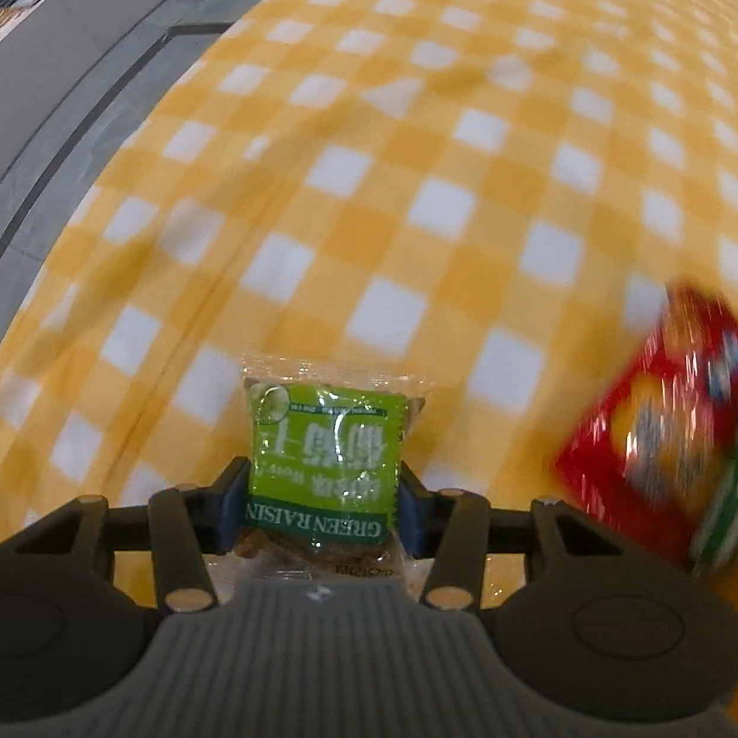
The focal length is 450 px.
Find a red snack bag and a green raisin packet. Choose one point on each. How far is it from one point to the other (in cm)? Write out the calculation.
Red snack bag: pixel (645, 460), depth ≈ 12.9 cm
Green raisin packet: pixel (328, 428), depth ≈ 12.3 cm
Offset in the image plane ≈ 11.9 cm
Depth offset = 12.9 - 12.3 = 0.6 cm
Distance = √(offset in the image plane² + depth offset²) = √(11.9² + 0.6²) = 11.9 cm
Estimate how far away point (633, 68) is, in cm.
20.5
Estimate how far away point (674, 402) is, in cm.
12.9
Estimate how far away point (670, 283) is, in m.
0.166
